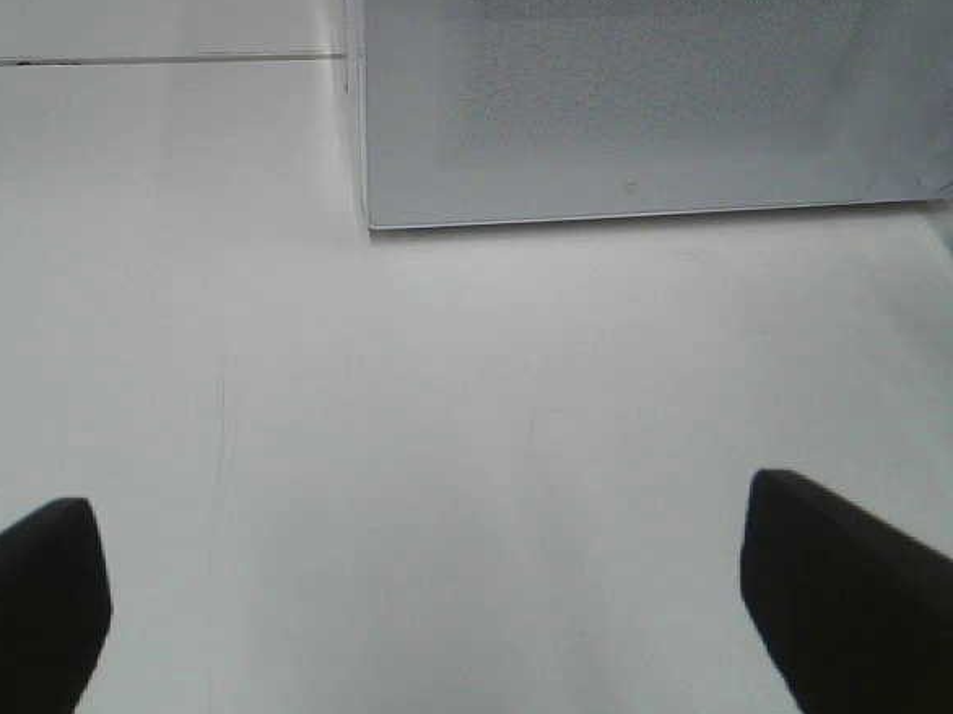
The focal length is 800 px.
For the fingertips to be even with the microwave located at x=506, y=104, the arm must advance 38.9 cm.
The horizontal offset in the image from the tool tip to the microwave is 5.1 cm right.
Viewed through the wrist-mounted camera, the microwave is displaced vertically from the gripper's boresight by 3.7 cm up.
